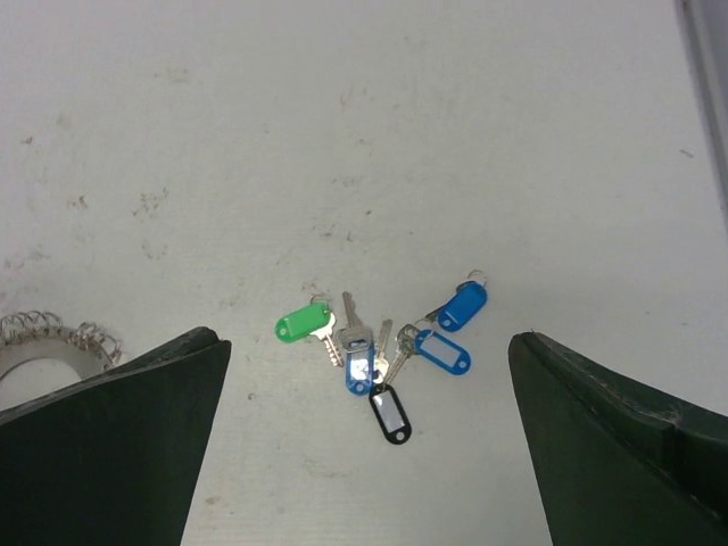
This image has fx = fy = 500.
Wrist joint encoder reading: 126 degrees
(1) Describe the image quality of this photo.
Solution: The photo is evenly lit but slightly soft and grainy.
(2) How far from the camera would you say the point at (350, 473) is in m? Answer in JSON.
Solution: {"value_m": 0.375}
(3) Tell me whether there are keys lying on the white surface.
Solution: Yes, several keys are lying on the white surface.
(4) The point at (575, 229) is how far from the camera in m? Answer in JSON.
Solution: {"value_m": 0.425}
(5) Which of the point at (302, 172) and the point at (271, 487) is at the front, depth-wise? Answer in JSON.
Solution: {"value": "point at (271, 487)"}
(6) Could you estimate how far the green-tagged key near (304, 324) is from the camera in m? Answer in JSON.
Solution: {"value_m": 0.410}
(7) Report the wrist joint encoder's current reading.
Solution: 126 degrees
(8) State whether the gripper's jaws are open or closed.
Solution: The gripper's jaws are open, with a wide gap between them.
